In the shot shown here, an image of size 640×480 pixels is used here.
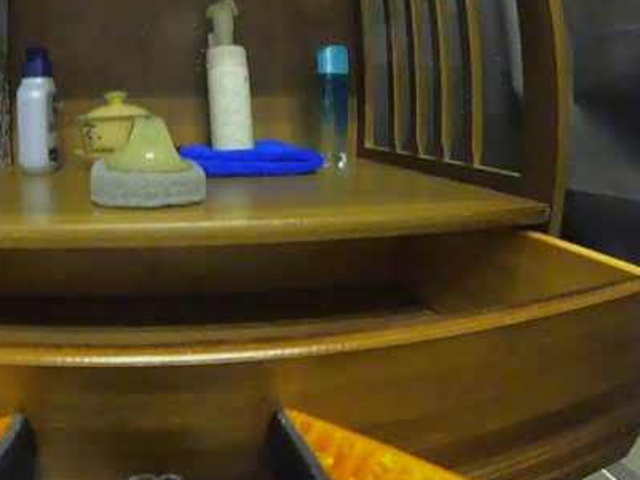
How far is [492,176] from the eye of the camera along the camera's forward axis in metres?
0.402

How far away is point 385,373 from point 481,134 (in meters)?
0.318

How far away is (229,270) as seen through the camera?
18.43 inches

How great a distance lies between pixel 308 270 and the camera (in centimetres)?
49.4

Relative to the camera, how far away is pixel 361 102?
2.055 feet

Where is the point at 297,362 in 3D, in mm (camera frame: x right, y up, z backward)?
(-5, -41, -151)

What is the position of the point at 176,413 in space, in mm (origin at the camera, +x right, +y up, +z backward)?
(-39, -60, -143)

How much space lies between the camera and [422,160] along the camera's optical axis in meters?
0.505

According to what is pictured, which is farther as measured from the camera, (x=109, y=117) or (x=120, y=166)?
(x=109, y=117)

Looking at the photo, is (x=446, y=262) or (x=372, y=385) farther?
(x=446, y=262)

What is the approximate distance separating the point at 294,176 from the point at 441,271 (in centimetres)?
16.0

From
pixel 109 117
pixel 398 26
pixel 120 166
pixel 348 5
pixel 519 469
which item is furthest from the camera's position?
pixel 348 5

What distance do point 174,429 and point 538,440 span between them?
0.162 metres

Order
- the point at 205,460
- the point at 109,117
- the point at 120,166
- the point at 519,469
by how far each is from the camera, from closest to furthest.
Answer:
1. the point at 205,460
2. the point at 519,469
3. the point at 120,166
4. the point at 109,117

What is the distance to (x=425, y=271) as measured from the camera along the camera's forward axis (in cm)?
46.9

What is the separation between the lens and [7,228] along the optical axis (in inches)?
9.28

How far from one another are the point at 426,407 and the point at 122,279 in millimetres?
341

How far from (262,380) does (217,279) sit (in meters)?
0.328

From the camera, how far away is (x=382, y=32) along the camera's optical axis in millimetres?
580

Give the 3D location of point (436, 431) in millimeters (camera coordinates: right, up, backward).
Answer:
(48, -79, -179)

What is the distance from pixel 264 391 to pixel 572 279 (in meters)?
0.230

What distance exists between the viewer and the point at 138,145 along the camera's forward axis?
304mm
